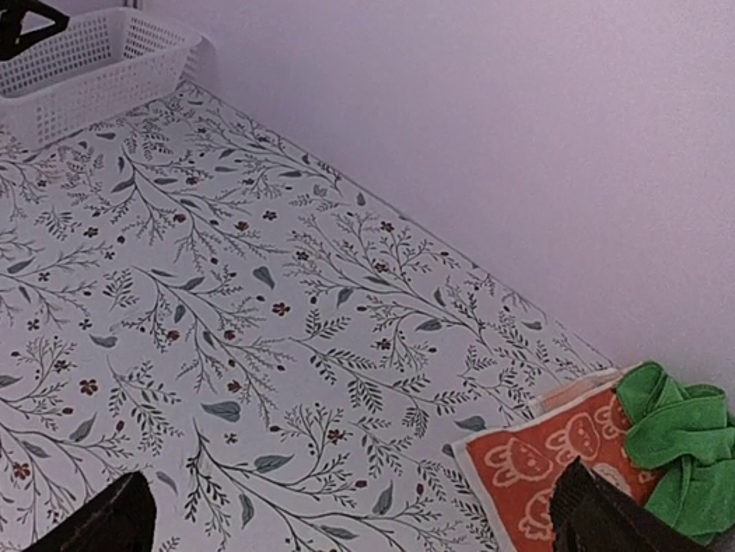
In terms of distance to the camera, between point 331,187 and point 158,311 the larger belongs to point 331,187.
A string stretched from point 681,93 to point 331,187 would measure forty-four centimetres.
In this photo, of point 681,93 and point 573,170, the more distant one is point 573,170.
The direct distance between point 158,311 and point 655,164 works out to fifty centimetres.
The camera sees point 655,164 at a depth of forty centimetres.
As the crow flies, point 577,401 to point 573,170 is twenty-four centimetres.
